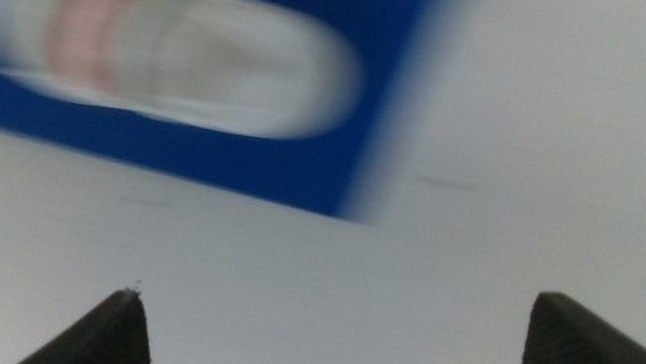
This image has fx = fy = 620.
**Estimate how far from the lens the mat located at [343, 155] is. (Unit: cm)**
roughly 24.9cm

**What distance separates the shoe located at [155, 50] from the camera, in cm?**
roughly 23.5cm

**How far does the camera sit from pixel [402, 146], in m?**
roughly 0.249m

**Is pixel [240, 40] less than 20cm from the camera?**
no

